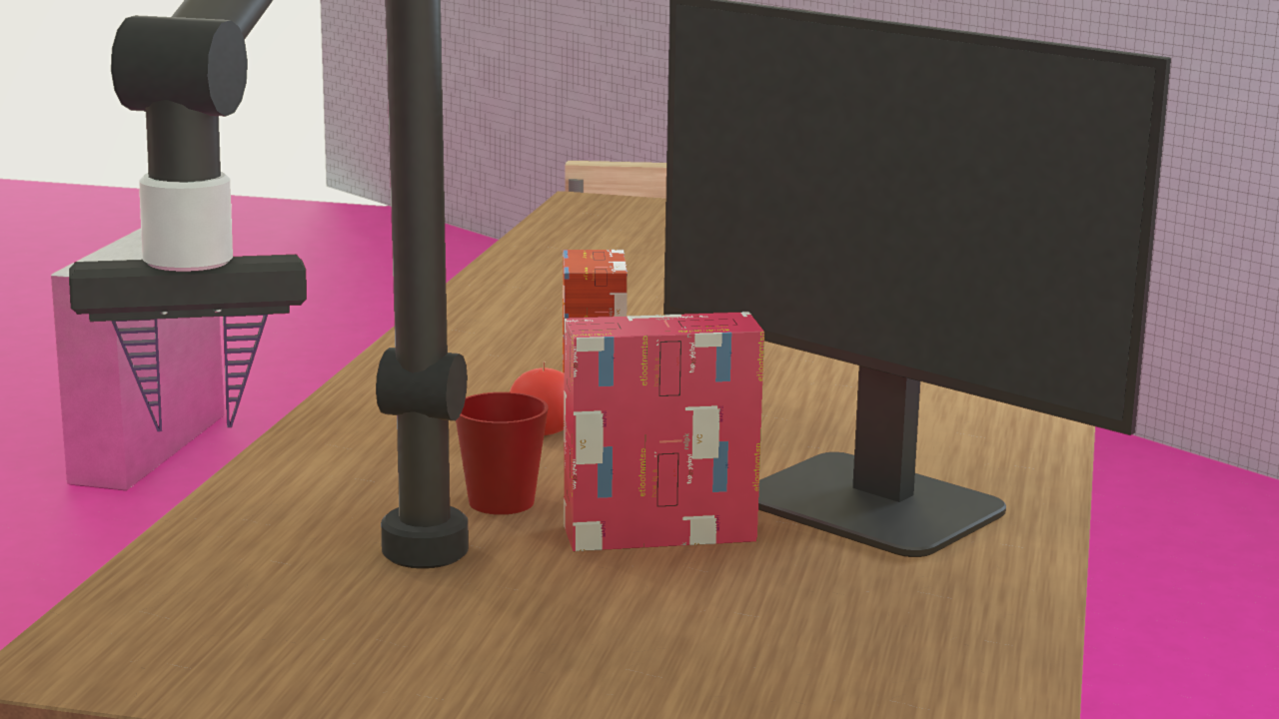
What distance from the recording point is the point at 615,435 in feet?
5.97

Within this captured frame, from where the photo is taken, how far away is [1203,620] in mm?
3834

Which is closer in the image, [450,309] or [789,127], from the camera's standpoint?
[789,127]

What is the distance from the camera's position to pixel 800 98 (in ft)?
6.25

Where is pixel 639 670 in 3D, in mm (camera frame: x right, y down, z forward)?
(0, 250, 1621)

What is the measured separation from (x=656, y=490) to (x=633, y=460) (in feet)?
0.12

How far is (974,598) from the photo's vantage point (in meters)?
1.76

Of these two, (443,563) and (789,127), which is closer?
(443,563)

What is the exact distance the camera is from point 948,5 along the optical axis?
497.4 cm

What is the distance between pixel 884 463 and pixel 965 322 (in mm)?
184

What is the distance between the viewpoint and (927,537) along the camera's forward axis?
1.87m

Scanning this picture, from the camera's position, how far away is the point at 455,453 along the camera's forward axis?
6.842 feet

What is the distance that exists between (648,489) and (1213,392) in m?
3.08

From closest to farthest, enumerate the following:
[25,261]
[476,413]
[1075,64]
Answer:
[1075,64] < [476,413] < [25,261]

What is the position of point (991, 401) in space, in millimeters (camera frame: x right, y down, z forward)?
(396, 48, 2269)

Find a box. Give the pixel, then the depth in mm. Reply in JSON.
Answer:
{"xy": [661, 429], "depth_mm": 1825}

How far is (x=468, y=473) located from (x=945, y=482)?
0.47 meters

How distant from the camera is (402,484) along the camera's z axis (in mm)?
1805
